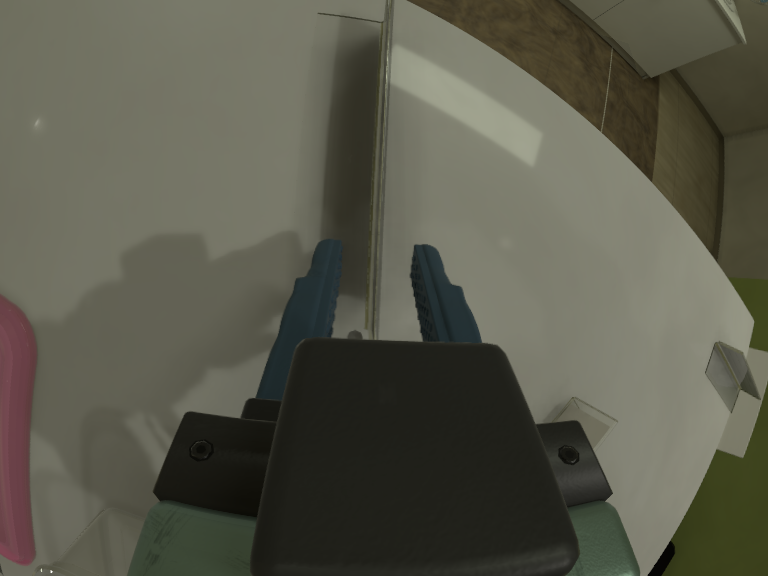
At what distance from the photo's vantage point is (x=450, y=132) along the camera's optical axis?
0.217 m

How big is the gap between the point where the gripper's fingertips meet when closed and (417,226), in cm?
5.6

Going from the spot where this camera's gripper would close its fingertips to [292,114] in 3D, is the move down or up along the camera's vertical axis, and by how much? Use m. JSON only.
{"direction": "up", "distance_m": 0.087}

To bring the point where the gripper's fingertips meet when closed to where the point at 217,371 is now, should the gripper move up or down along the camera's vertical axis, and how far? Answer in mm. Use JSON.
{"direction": "down", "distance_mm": 62}

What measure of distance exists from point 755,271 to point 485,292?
282.9 centimetres

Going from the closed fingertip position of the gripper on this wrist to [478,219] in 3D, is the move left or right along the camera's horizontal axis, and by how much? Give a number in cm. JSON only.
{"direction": "right", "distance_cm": 6.4}

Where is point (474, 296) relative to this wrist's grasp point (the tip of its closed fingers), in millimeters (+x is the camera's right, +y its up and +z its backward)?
(61, -19, -59)

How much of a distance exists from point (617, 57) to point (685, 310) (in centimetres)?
223.2

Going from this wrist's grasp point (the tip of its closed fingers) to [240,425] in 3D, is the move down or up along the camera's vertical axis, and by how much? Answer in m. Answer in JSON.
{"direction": "down", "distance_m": 0.039}

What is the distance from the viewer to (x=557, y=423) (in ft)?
0.212

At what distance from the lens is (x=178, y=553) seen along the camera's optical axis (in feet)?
0.118

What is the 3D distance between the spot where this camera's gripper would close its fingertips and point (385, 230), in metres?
0.046

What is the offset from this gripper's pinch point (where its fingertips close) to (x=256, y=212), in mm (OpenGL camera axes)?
(-67, 28, -21)

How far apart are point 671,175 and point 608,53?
0.872m

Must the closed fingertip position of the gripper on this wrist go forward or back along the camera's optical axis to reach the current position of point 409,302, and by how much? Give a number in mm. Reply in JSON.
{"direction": "forward", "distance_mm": 48}

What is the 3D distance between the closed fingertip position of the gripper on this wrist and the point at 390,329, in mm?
60

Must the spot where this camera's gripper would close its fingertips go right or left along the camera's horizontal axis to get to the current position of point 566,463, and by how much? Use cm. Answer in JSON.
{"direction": "right", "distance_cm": 3.7}

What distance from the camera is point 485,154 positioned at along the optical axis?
22.4cm

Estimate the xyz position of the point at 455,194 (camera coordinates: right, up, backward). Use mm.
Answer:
(45, 59, -220)

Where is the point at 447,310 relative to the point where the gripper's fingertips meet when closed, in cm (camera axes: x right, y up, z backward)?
(2.4, -2.1, 5.2)
